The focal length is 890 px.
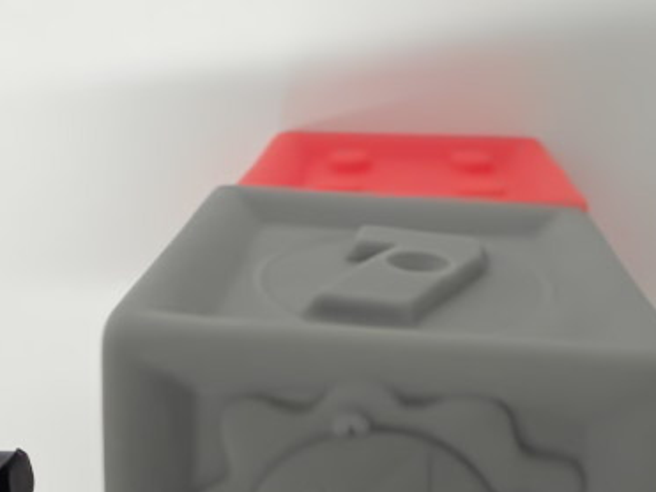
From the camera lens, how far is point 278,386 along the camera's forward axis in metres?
0.086

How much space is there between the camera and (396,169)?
0.159 m

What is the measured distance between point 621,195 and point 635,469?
109 millimetres

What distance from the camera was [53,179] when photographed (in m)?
0.192

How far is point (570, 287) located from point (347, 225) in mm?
34

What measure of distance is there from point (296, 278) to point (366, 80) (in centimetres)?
8.7

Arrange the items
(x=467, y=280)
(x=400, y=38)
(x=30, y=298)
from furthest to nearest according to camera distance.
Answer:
(x=30, y=298)
(x=400, y=38)
(x=467, y=280)

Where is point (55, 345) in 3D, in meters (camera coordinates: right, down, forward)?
(-0.059, 0.022, 0.203)

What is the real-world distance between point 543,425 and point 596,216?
0.109 meters

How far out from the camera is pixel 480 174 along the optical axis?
0.157 meters

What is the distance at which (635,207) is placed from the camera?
0.598 feet

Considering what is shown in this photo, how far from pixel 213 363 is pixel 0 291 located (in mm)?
129

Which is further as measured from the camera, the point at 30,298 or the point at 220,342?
the point at 30,298

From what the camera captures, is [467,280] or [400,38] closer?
[467,280]

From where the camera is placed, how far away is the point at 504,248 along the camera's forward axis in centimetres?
11.5

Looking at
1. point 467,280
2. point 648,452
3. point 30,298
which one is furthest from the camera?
point 30,298

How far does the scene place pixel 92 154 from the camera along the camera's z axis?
190 mm

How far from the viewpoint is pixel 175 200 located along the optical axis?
0.627ft

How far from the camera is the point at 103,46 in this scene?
7.23 inches

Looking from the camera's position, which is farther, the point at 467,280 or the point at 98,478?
the point at 98,478

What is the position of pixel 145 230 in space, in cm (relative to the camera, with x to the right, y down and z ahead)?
(-3.8, -0.3, 19.4)

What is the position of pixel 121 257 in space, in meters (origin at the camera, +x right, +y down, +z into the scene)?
(-0.044, 0.002, 0.196)

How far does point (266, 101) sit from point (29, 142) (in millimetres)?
49
